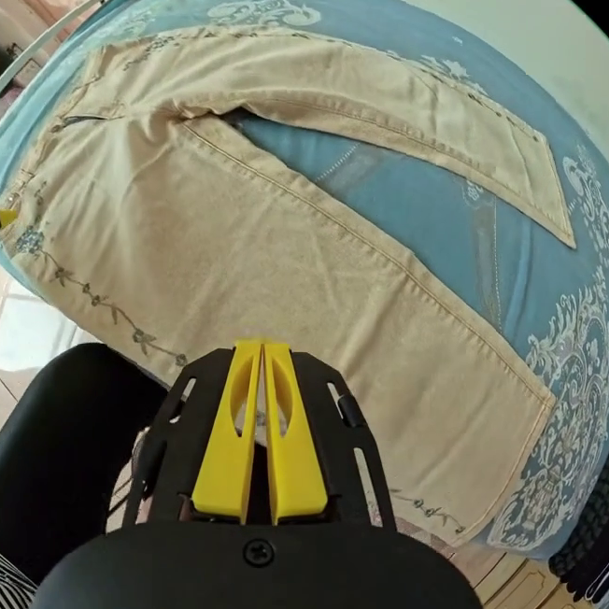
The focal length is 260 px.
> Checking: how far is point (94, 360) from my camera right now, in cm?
23.1cm.
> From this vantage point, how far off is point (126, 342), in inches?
8.6in.
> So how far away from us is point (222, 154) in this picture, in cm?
26.9cm.
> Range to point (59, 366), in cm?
20.1cm.
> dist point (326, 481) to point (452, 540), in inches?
13.8in.
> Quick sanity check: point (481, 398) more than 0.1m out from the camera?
Yes.
